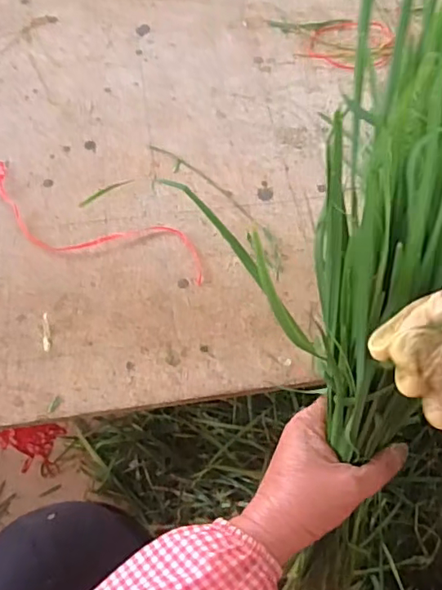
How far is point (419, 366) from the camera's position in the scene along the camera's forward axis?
23.5 cm

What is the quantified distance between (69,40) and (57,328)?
42.2 cm

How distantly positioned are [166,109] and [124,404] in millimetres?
370

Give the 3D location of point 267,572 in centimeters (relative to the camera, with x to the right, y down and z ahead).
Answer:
(2.8, 16.7, 30.7)

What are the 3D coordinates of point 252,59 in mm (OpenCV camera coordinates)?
(40, -297, 698)

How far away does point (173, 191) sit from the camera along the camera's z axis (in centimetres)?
58.1

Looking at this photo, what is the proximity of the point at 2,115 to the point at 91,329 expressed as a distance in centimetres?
31.4

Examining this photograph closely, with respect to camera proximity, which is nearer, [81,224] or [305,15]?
[81,224]

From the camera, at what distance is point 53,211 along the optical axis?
567mm

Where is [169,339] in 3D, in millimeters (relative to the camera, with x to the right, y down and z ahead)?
(-48, 42, 490)

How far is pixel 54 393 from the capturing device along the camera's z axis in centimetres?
46.2

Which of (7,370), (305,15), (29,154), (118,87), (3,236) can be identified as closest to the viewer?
(7,370)

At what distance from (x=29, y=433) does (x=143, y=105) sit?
0.443 m

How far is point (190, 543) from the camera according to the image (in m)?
0.314

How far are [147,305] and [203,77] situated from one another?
332mm

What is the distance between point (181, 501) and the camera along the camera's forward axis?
710 millimetres

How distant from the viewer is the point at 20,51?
0.704m

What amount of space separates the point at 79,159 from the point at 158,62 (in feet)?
0.612

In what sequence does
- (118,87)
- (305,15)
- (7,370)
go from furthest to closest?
(305,15) > (118,87) > (7,370)

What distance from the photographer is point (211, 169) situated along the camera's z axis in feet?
1.971

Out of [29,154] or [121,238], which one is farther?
[29,154]

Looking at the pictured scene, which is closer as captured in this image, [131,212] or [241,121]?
[131,212]

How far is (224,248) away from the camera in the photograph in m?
0.541
